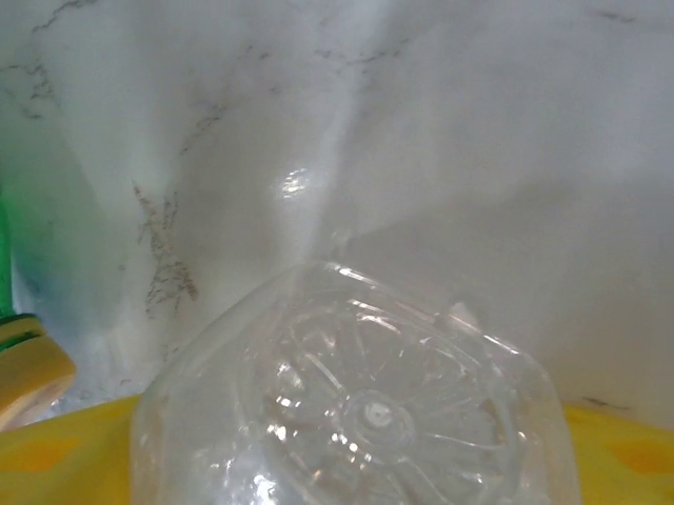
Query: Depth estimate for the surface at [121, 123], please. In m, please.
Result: 0.102 metres
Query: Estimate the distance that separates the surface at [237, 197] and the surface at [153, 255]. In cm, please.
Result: 3.6 centimetres
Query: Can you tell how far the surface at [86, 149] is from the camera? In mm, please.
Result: 110 millimetres
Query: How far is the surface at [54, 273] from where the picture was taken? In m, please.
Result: 0.136 metres
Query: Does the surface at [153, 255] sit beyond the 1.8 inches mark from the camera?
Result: Yes
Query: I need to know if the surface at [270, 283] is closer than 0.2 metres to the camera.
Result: Yes
